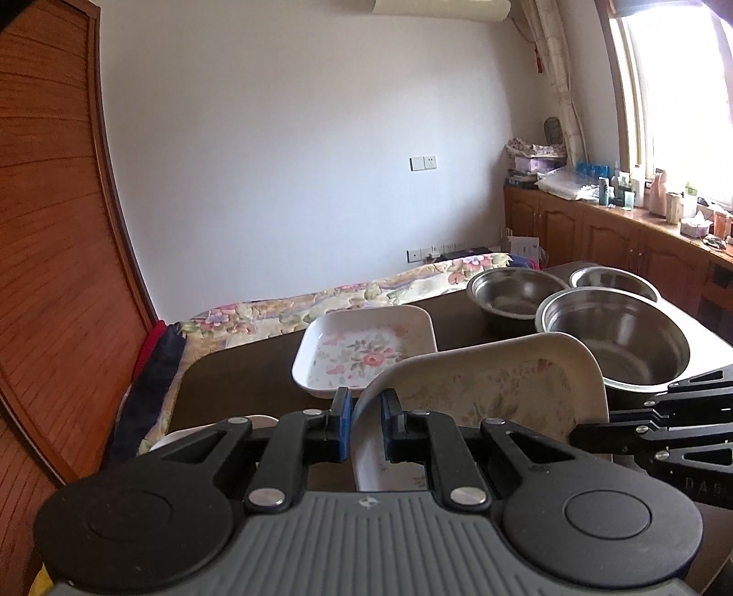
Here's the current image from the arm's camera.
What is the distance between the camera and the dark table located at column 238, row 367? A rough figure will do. From where the picture was taken, the dark table located at column 238, row 367 is about 0.4 meters away.
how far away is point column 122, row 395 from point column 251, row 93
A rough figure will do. Point column 251, row 93 and point column 122, row 395 are 1.6 meters apart.
